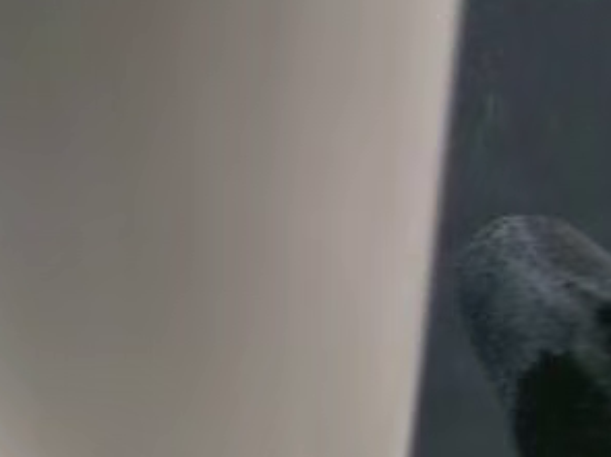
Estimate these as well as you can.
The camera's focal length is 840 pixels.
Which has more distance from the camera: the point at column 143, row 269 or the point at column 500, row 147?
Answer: the point at column 500, row 147
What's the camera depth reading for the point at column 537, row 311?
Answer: 8.1 centimetres
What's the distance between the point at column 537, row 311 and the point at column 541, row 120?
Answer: 32.9 centimetres
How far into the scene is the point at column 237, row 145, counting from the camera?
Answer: 4.6 centimetres
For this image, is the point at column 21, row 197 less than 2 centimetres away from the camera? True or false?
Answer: false
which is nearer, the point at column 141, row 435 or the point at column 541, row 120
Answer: the point at column 141, row 435
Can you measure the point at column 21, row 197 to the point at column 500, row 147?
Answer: 35.0 centimetres
